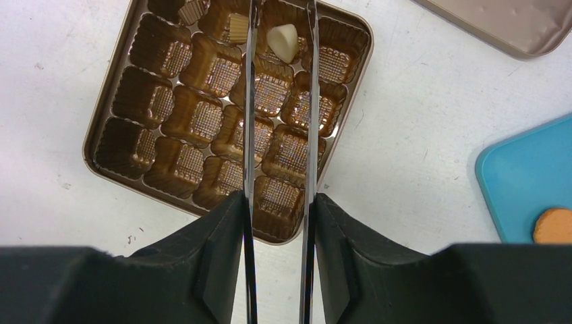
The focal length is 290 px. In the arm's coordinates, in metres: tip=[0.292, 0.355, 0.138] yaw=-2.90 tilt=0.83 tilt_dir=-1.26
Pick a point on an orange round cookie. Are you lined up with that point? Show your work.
Orange round cookie: pixel (553, 229)
Going straight down, the gripper lands at: (288, 176)
Offset right in the picture ≈ 0.235 m
Offset up in the picture ≈ -0.045 m
Picture right, in the arm's axes = (cos(yaw), sin(yaw)) = (cos(-2.90), sin(-2.90)) = (-0.971, -0.239)
Picture up, in the arm's axes = (-sin(yaw), cos(yaw)) = (0.239, -0.971)
Move = offset right · picture right + offset up · picture up = 0.235 · (-0.971, -0.239) + (-0.045) · (0.239, -0.971) = (-0.239, -0.012) m
Goal = tip + move = (0.292, 0.355) + (-0.239, -0.012) = (0.053, 0.343) m
Distance to move = √((-0.239)² + (-0.012)²) = 0.239 m
Lined up (within 0.02 m)? 0.239 ≥ 0.02, so no
